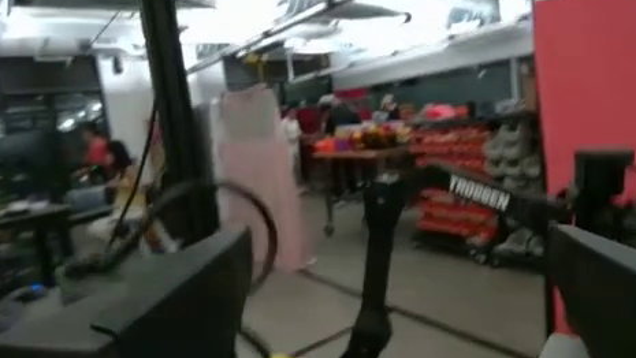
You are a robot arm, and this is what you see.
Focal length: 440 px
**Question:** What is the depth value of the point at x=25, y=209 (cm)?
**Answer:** 300.0 centimeters.

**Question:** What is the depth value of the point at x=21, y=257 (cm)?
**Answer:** 336.5 centimeters from the camera.

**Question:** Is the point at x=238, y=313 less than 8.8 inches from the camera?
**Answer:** yes

